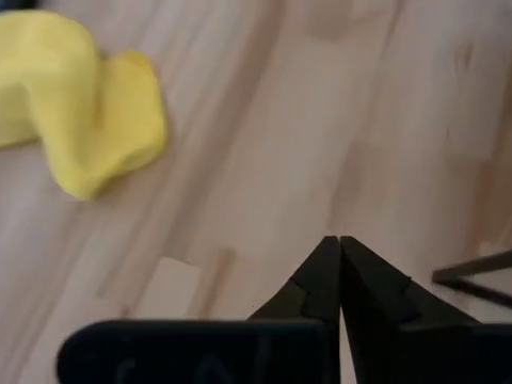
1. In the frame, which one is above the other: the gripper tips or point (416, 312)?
the gripper tips
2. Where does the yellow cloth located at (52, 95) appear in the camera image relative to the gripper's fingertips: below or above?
above
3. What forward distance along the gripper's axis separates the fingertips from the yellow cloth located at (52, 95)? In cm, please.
about 21 centimeters
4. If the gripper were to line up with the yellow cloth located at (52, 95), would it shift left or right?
left
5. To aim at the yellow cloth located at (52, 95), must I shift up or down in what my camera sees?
up
